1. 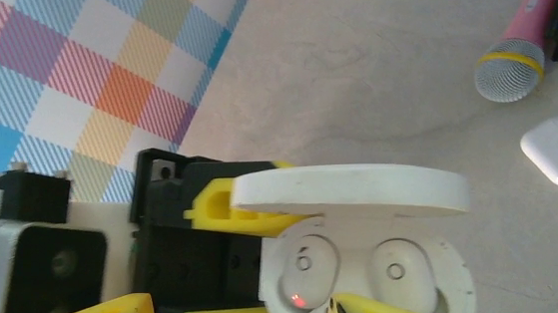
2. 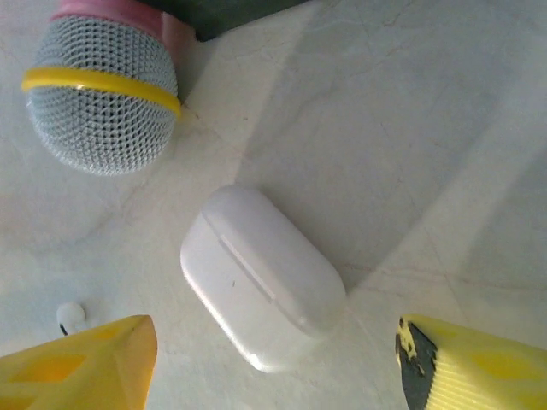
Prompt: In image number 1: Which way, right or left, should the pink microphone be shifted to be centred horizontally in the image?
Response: left

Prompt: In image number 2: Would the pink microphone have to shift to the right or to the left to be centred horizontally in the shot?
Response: right

